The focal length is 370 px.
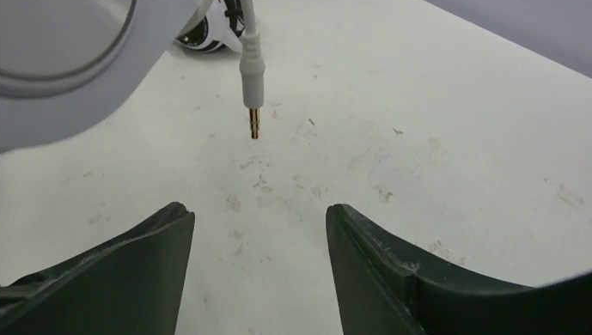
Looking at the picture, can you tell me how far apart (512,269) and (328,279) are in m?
0.138

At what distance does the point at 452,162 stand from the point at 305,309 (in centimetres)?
21.1

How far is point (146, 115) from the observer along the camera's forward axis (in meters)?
0.427

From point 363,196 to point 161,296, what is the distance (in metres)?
0.252

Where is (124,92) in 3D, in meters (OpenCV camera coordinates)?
(-0.039, -0.017, 0.081)

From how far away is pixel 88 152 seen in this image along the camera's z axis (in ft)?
1.240

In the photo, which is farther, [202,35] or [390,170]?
[202,35]

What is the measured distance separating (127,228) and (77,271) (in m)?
0.256

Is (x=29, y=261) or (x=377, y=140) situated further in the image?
(x=377, y=140)

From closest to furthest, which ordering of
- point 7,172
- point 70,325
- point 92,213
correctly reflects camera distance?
point 70,325 < point 92,213 < point 7,172

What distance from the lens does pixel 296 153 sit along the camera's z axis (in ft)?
1.250

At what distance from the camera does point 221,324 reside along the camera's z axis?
252mm

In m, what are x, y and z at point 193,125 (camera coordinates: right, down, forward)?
(-0.116, -0.047, 0.413)

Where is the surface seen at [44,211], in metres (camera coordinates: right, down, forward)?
(-0.228, 0.040, 0.319)

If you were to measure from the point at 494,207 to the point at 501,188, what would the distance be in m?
0.026

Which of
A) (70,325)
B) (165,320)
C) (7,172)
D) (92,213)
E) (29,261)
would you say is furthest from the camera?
(7,172)

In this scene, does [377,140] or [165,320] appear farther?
[377,140]

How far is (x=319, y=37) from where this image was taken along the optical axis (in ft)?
1.886

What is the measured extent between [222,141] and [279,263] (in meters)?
0.161

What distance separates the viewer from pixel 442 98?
456mm

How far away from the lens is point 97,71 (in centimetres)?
7.2

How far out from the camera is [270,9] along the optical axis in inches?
25.83

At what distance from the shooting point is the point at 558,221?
0.324 metres
